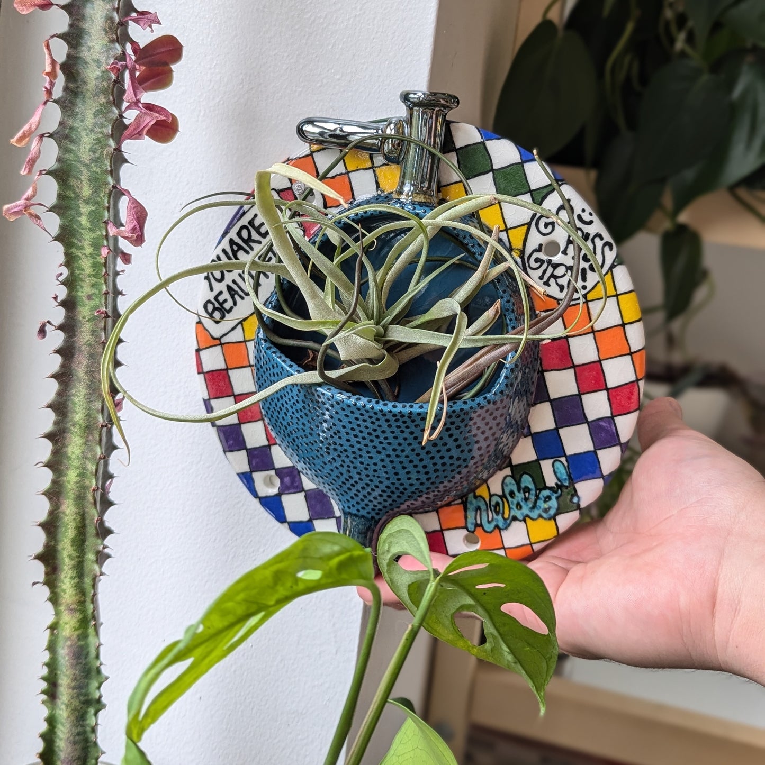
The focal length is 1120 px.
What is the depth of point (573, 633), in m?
0.50
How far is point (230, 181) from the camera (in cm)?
50.0
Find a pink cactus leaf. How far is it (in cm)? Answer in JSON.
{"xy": [131, 222], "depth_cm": 44.1}
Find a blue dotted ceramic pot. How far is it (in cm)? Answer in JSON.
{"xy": [394, 430], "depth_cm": 42.7}
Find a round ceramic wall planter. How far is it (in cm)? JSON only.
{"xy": [564, 379], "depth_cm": 48.0}
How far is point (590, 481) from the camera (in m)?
0.48
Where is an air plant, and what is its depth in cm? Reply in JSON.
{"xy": [373, 316], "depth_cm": 42.4}
